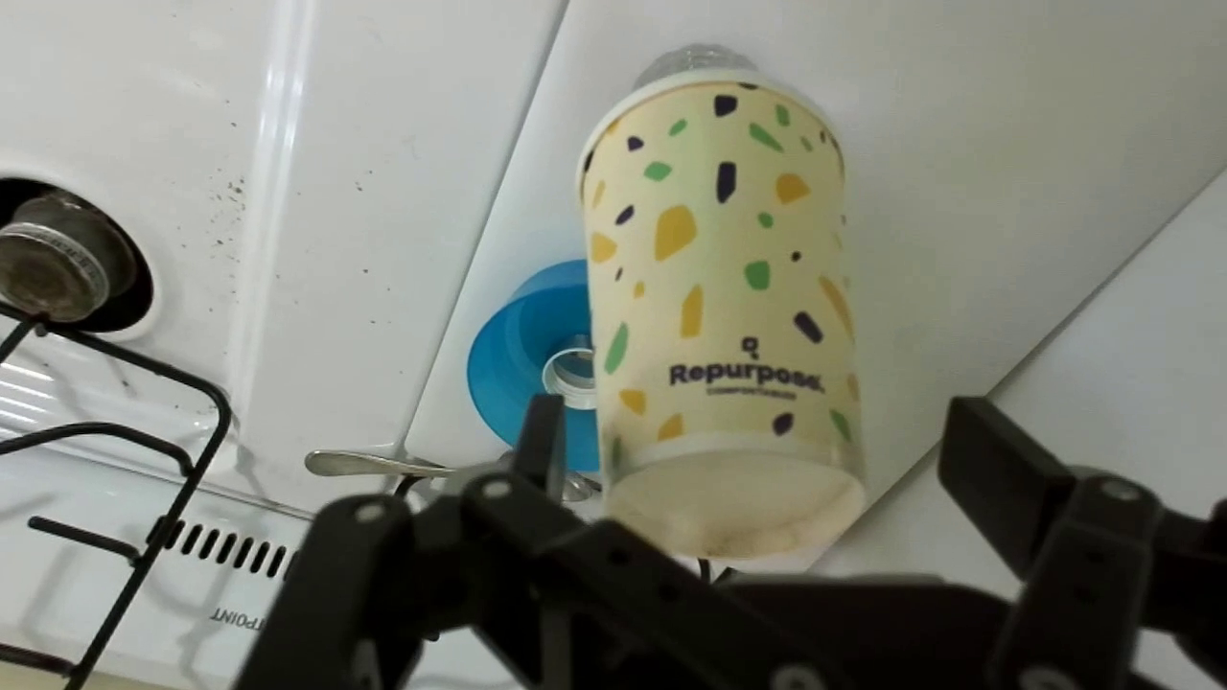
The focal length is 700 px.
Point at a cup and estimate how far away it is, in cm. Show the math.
Position in the image: (709, 180)
Endpoints: (592, 310), (846, 294)
Span in the image = sqrt((846 - 592)**2 + (310 - 294)**2) = 255 px
Physical span ~ 6.5 cm
Depth = focal length * physical span / span in the image = 700 * 6.5 / 255 = 17.8 cm
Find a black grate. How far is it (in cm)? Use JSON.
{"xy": [168, 530], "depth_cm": 41.9}
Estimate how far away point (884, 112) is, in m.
0.327
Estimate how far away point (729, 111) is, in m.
0.193
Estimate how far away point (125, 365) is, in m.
0.448
